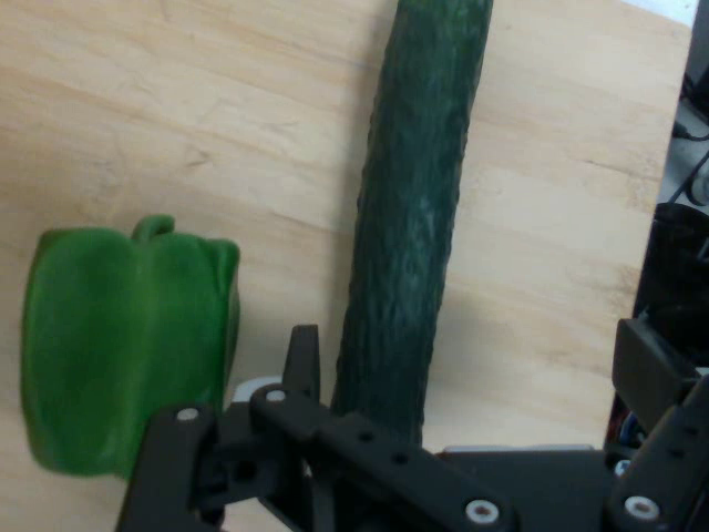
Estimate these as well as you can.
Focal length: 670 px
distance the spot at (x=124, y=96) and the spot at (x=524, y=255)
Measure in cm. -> 16.6 cm
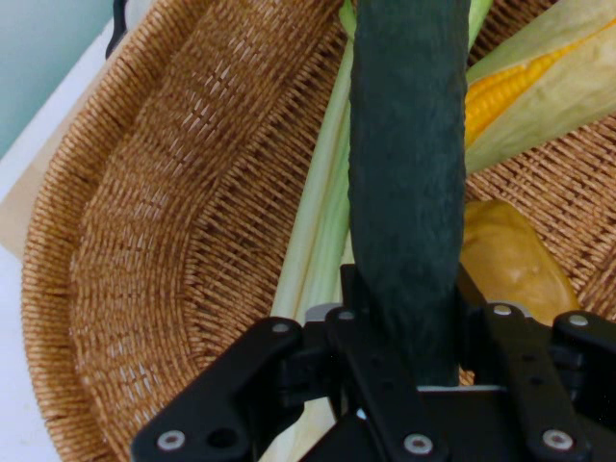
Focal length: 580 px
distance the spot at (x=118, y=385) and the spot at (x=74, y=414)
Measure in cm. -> 2.4 cm
